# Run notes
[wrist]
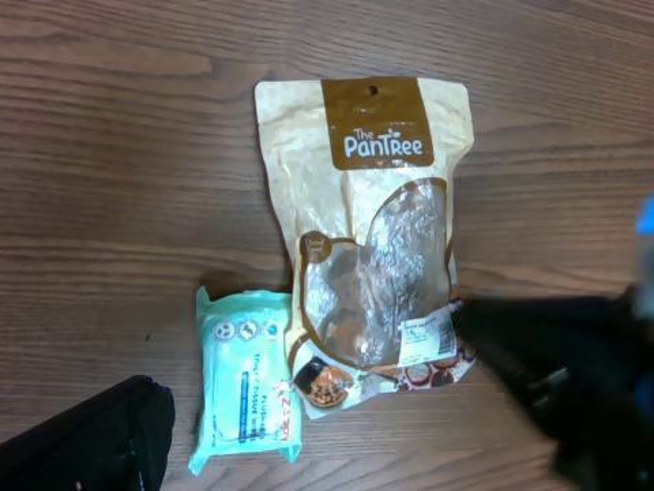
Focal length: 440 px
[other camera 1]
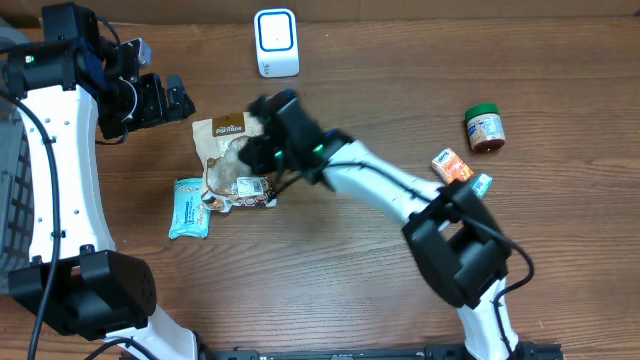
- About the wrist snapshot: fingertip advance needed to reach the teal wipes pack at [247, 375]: 15.3 cm
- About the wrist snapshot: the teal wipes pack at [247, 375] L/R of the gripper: left
